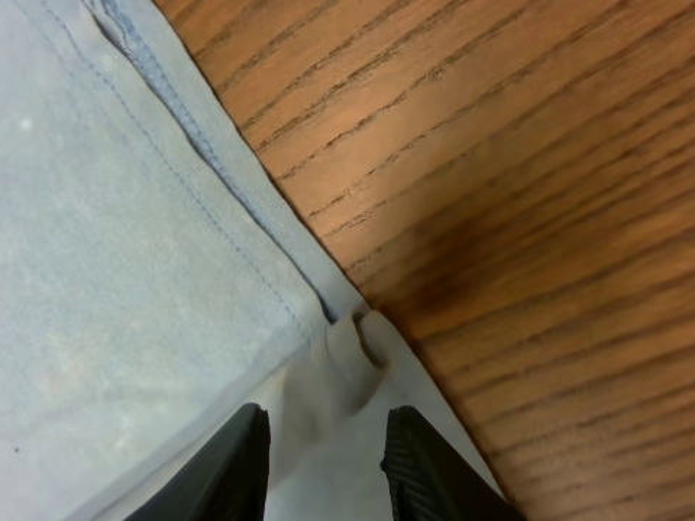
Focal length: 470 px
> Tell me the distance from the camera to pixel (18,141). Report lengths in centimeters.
13.8 cm.
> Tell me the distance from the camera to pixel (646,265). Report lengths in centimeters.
11.7 cm.
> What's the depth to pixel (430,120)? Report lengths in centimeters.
12.0 cm.
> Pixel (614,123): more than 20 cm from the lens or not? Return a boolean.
False
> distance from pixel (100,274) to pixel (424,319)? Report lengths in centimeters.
9.8 cm.
